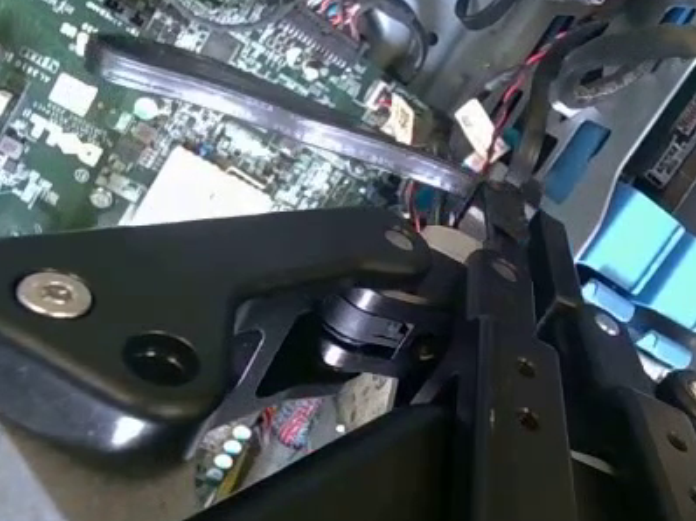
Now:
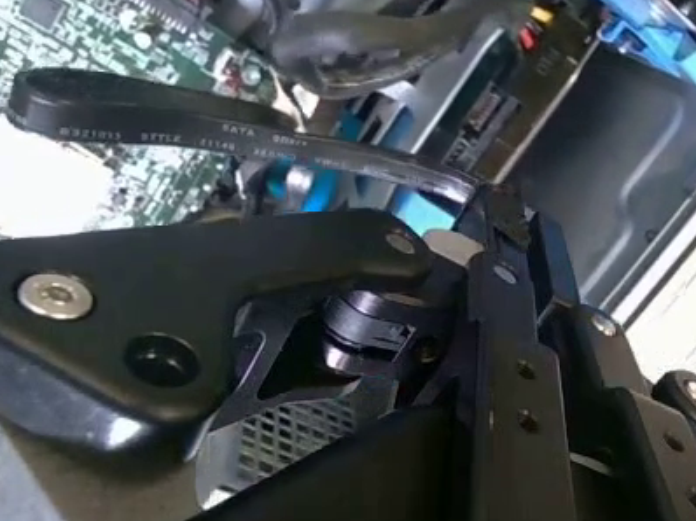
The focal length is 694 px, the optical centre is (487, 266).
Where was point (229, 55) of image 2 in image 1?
[383, 86]
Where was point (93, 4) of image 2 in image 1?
[265, 43]
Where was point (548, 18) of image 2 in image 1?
out of view
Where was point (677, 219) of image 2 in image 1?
out of view
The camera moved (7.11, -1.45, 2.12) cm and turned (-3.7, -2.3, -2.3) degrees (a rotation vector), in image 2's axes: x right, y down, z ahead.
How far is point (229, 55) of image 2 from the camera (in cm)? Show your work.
Same point in image 1: (383, 86)
Lens distortion: small
Corrected for the turn = (383, 86) rotated by (3.7, 2.3, 2.3) degrees = (418, 35)
Shift in x = 418 - 229 = 189 px
Pixels from centre = 418 - 487 = -69 px
Depth = (focal length * move right - pixels from centre * move ahead) / shift = (694 * 7.11 - (-69) * 2.12) / 189 = (4934.34 - (-146.28)) / 189 = 5080.62 / 189 = 26.9 cm
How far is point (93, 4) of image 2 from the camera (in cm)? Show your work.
Same point in image 1: (265, 43)
Lens distortion: small
Corrected for the turn = (265, 43) rotated by (3.7, 2.3, 2.3) degrees = (301, -13)
Shift in x = 301 - 93 = 208 px
Pixels from centre = 301 - 487 = -186 px
Depth = (focal length * move right - pixels from centre * move ahead) / shift = (694 * 7.11 - (-186) * 2.12) / 208 = (4934.34 - (-394.32)) / 208 = 5328.66 / 208 = 25.6 cm
